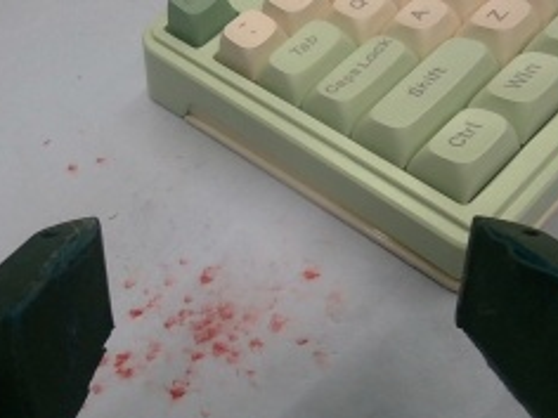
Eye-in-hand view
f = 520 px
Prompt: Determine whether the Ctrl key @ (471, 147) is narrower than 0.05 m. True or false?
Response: True

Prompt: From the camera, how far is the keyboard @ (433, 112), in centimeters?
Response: Maybe 13.0 cm.

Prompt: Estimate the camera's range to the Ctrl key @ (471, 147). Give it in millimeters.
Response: 122 mm or so.

